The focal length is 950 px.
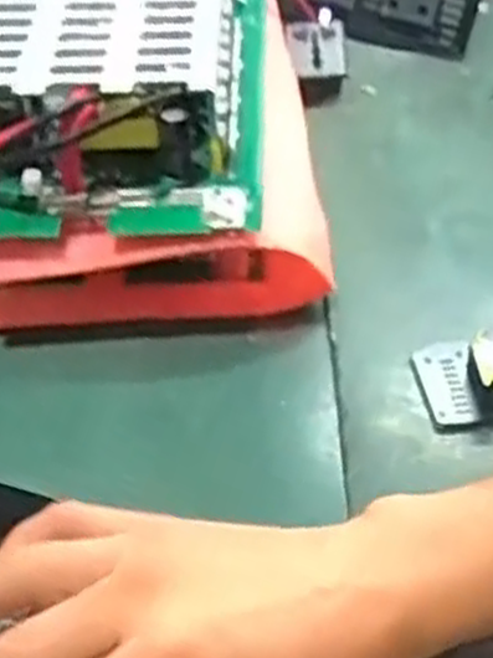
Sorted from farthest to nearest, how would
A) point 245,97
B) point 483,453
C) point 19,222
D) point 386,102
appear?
point 386,102, point 245,97, point 19,222, point 483,453

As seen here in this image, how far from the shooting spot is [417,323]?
20.73 inches

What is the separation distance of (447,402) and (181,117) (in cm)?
19.9

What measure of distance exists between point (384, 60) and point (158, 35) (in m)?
0.231

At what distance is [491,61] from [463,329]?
0.811ft

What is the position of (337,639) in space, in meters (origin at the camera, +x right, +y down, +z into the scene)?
(0.026, 0.090, 0.266)

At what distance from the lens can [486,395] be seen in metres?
0.472

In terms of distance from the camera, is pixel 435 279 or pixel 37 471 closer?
pixel 37 471

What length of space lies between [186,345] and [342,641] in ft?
0.919

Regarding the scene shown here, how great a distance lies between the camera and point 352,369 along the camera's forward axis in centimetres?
50.8

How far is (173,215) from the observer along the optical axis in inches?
20.05

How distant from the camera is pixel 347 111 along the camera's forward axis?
666 mm

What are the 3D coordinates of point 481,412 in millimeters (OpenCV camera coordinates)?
(118, 42, 473)

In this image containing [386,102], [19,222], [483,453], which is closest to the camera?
[483,453]

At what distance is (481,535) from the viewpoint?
29.3 centimetres

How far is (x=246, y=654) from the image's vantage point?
250mm

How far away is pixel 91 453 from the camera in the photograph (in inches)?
19.01

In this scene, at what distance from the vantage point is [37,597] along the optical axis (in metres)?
0.278

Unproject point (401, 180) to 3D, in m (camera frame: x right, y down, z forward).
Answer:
(0.098, -0.090, 0.620)

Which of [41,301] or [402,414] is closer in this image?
[402,414]

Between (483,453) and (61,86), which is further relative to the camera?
(61,86)

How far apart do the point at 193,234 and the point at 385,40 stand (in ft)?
0.995

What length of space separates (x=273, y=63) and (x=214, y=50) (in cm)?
8.9
